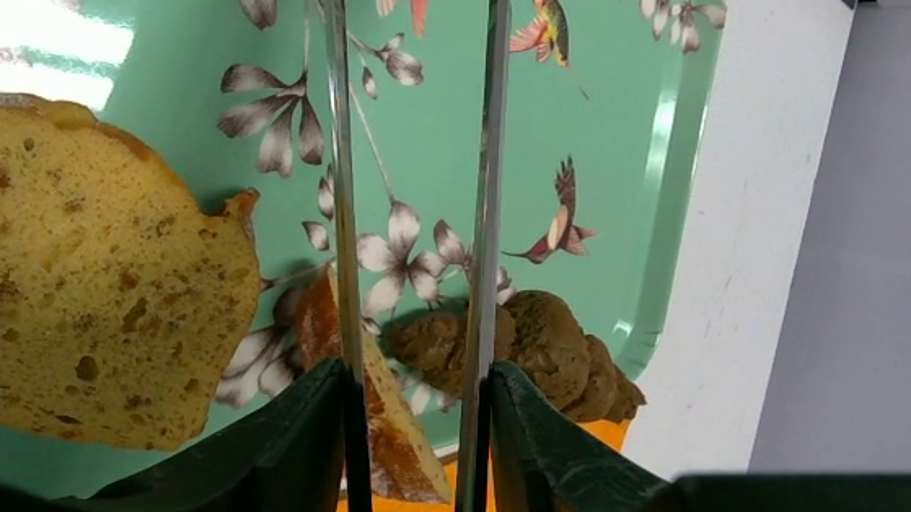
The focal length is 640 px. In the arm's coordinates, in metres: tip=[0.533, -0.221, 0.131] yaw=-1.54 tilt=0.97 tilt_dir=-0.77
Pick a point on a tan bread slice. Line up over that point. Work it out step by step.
Tan bread slice: pixel (80, 297)
Spot straight below the gripper: (248, 307)
Offset right in the picture ≈ -0.048 m
Offset up in the picture ≈ 0.011 m
Picture right, in the arm's axes = (cos(yaw), sin(yaw)) = (cos(-1.54), sin(-1.54)) = (0.031, -1.000)
Picture up, in the arm's axes = (-sin(yaw), cos(yaw)) = (1.000, 0.031)
Move = offset right × picture right + offset up × picture up = -0.048 × (0.031, -1.000) + 0.011 × (1.000, 0.031) = (0.010, 0.048) m
Target = tip + move = (0.533, -0.221) + (0.010, 0.048) = (0.543, -0.173) m
Distance to move = √(0.010² + 0.048²) = 0.049 m
Lined up to begin with (within 0.02 m)? 0.049 ≥ 0.02, so no
